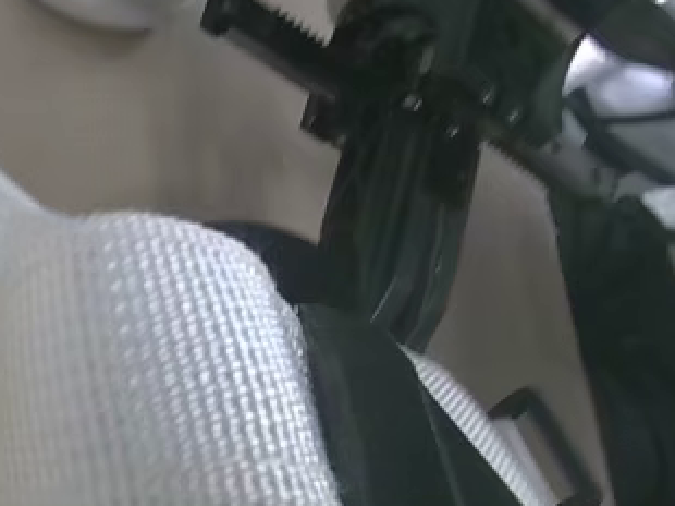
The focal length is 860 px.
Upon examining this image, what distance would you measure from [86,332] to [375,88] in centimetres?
17.3

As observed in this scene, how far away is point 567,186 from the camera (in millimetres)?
234

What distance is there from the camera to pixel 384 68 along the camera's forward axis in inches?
8.72

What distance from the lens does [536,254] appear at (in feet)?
1.198

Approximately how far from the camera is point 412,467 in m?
0.061

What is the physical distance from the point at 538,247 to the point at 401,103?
0.172 meters

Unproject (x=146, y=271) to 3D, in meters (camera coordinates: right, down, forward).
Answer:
(-0.014, 0.001, 0.061)

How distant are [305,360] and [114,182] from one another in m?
0.165

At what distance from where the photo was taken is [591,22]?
199 mm

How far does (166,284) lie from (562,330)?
29.6 cm

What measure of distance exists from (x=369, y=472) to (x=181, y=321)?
1.7 cm

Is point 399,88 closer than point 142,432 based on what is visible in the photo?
No

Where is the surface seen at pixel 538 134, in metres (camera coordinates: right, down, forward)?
(0.048, -0.028, 0.218)

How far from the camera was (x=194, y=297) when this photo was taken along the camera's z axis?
2.42 inches

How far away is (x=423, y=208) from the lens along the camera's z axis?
0.209 meters

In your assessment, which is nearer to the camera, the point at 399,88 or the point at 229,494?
the point at 229,494

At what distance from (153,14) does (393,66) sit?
87 mm

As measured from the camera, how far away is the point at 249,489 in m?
0.055

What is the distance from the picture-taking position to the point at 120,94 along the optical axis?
247 millimetres

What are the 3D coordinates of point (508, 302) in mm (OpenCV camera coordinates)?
(61, 18, 324)
